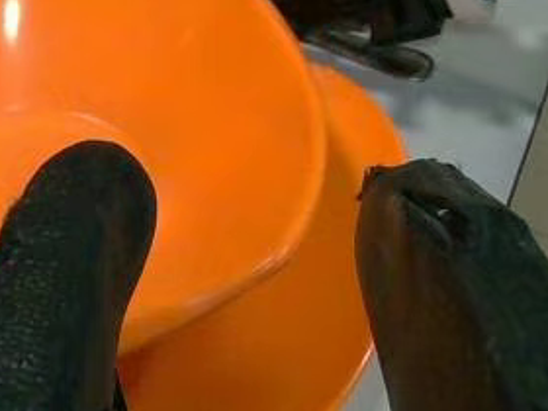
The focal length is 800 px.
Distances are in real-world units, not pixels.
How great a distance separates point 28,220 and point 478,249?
42 millimetres

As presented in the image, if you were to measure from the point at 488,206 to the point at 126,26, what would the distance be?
227mm

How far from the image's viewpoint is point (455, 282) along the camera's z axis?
0.244 feet

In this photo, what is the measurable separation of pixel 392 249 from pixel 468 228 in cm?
1.3

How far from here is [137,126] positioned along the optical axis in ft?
0.940

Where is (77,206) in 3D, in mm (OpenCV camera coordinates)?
(-20, 0, 78)

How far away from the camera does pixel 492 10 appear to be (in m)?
0.307

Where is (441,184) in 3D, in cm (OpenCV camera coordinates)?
(1.8, -0.2, 8.8)

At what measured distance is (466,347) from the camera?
0.071 m

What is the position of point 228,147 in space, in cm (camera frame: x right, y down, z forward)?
(-1.5, -1.9, 25.9)

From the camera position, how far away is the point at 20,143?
11.18 inches

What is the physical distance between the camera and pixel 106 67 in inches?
11.41

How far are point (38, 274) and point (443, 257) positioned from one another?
37 mm

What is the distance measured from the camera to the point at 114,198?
0.085 m

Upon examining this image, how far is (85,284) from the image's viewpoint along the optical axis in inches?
2.67

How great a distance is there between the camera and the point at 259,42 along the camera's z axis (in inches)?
10.37

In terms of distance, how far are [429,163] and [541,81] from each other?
0.943 ft

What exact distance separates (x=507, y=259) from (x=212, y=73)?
0.208m
